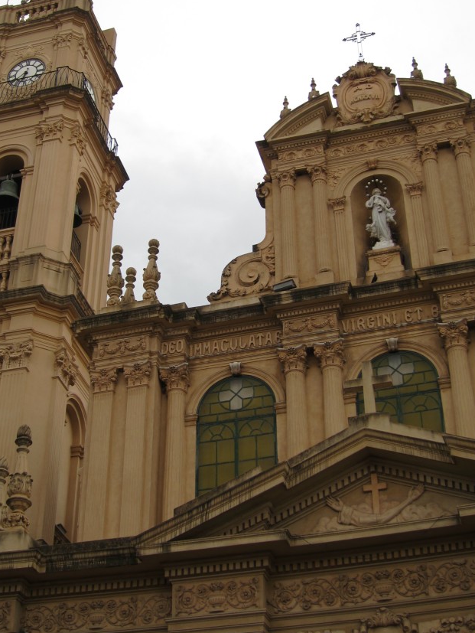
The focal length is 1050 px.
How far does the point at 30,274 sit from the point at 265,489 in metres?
10.9

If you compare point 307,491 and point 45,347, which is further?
point 45,347

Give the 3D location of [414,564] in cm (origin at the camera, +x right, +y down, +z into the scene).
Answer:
(228, 319, 1363)

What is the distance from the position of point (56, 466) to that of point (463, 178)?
999cm

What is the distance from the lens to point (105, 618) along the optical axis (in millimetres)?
14506

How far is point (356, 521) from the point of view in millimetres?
13912

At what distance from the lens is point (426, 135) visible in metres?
21.0

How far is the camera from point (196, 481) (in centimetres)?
1830

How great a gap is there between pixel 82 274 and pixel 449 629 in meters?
15.0

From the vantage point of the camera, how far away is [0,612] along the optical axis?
14.7 meters

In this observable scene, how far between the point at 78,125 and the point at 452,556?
1604cm

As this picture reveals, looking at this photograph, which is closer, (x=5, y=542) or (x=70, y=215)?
(x=5, y=542)

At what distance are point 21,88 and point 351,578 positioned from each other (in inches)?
706

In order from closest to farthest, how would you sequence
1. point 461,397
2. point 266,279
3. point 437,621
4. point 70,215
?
point 437,621 < point 461,397 < point 266,279 < point 70,215

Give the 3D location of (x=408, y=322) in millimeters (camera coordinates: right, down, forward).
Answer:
(3046, 108, 18711)

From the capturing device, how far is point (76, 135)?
84.4 ft

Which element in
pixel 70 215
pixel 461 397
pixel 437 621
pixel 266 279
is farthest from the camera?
pixel 70 215

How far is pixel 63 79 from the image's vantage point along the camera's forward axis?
26.7 metres

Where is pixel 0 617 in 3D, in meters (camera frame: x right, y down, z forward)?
(-3.30, 4.19, 14.63)

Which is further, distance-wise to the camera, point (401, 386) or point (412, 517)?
point (401, 386)

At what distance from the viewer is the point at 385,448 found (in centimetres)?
1394

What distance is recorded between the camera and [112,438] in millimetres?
18569

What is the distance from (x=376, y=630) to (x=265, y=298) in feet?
24.0
